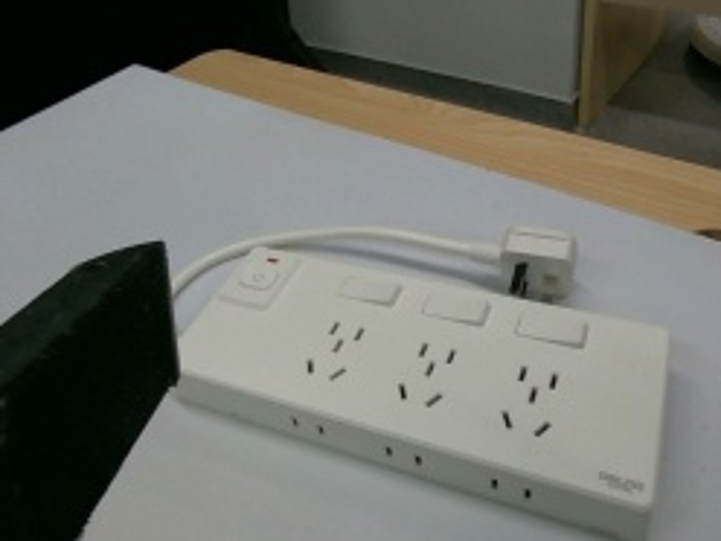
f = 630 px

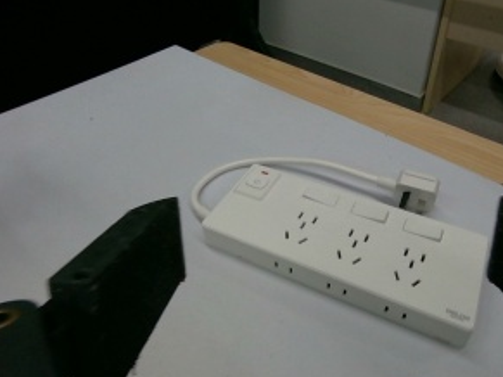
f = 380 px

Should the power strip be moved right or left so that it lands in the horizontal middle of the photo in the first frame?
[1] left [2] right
1
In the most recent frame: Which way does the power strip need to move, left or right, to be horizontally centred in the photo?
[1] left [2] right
1
